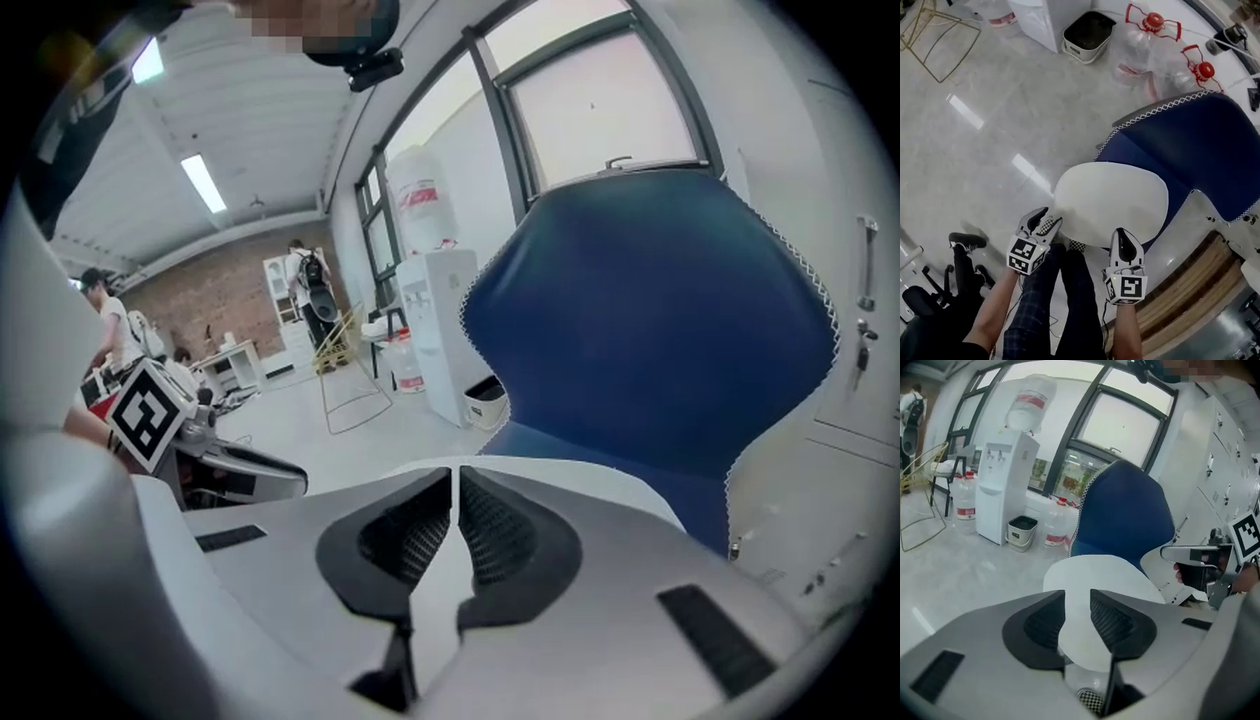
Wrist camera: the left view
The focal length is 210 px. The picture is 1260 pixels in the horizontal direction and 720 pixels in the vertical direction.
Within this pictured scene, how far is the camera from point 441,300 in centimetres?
86.9

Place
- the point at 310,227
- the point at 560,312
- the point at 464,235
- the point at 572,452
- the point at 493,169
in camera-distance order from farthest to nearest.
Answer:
the point at 310,227
the point at 464,235
the point at 493,169
the point at 572,452
the point at 560,312

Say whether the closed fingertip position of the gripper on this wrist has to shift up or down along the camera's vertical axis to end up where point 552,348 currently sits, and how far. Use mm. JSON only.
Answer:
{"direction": "up", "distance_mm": 71}

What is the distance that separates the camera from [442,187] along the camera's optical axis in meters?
0.800

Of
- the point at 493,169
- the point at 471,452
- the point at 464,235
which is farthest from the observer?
the point at 464,235

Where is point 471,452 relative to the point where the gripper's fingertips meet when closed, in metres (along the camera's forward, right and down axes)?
(0.838, 0.078, 0.371)

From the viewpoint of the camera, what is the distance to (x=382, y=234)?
7.954ft

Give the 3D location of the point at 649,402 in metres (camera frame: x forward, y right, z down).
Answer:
(0.200, 0.232, 0.050)

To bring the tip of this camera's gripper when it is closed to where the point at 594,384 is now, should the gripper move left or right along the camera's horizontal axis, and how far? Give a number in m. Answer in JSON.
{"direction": "right", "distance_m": 0.188}

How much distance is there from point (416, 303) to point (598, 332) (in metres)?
0.840

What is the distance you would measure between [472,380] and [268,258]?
4.069 meters

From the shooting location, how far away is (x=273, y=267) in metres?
2.690

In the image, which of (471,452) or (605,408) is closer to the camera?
(605,408)

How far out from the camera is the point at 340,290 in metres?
3.469

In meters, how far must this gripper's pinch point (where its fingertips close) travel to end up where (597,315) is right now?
0.234

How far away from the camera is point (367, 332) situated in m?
1.648

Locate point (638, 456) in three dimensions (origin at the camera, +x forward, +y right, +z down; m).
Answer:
(0.233, 0.261, 0.136)

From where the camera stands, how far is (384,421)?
4.410 feet

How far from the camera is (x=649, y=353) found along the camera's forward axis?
0.185 m

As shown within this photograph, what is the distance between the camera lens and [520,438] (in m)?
0.355

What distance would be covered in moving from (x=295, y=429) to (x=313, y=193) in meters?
3.770

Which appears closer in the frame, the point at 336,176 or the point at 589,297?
the point at 589,297

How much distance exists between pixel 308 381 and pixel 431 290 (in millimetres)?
2477

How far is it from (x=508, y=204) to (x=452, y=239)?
0.572 meters

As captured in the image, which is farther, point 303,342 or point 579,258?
point 303,342

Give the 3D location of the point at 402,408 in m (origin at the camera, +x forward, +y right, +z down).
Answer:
(1.446, -0.365, 0.331)

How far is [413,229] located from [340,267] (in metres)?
3.307
